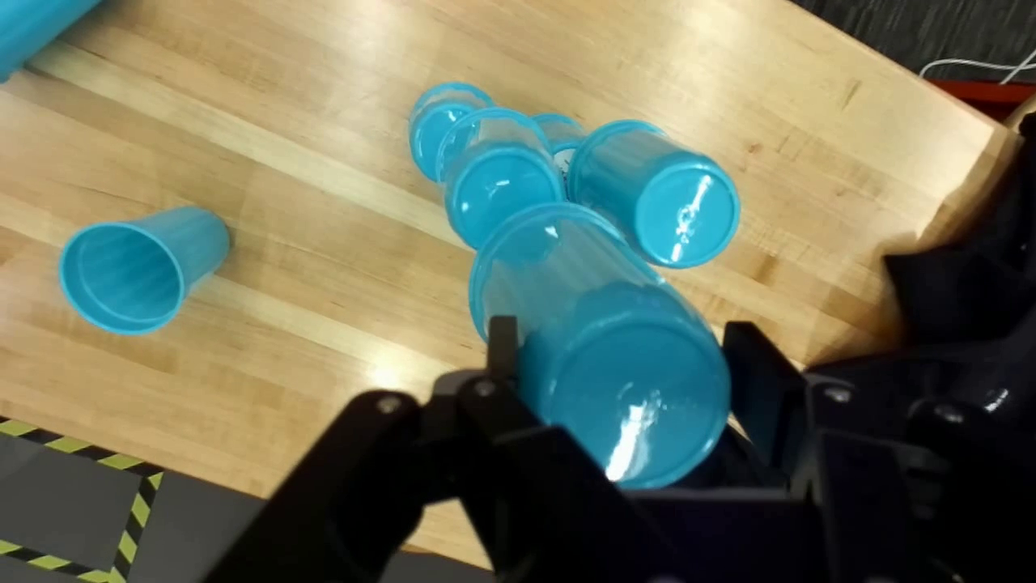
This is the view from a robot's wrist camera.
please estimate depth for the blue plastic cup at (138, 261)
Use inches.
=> 17.3
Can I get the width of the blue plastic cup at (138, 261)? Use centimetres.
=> 7.3
